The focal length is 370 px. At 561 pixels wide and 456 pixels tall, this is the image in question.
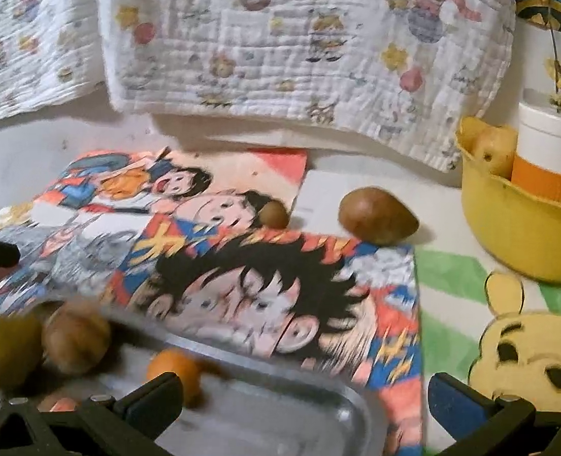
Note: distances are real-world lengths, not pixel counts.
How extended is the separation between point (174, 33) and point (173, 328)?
1.089ft

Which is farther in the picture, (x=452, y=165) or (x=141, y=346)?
(x=452, y=165)

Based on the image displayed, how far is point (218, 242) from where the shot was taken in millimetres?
362

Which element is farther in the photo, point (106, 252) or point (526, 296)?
point (106, 252)

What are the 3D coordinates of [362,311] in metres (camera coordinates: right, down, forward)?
(0.063, 0.063, 0.281)

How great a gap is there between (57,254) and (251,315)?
233 mm

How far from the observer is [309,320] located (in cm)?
27.6

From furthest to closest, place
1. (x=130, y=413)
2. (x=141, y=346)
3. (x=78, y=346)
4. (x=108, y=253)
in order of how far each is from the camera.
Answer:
(x=108, y=253), (x=141, y=346), (x=78, y=346), (x=130, y=413)

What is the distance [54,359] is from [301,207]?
28.9 centimetres

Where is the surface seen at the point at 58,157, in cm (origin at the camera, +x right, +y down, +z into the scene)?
(-38.9, -13.7, 58.2)

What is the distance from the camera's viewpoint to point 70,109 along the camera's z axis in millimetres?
527

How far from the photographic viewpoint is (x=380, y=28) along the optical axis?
35.0 centimetres

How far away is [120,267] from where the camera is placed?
332mm

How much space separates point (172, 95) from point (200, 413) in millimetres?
356

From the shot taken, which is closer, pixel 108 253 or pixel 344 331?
pixel 344 331

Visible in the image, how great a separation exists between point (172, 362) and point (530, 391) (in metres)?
0.243

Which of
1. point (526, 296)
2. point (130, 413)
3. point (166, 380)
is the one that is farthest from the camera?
point (526, 296)

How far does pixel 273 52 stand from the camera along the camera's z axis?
39.8 cm

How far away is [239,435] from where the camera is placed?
0.196 metres

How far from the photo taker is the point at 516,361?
0.230 metres

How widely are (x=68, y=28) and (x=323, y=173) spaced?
1.345ft

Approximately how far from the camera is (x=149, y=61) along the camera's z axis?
0.398 metres

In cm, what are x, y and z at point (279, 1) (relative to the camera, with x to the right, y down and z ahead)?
(-0.5, -25.0, 36.4)
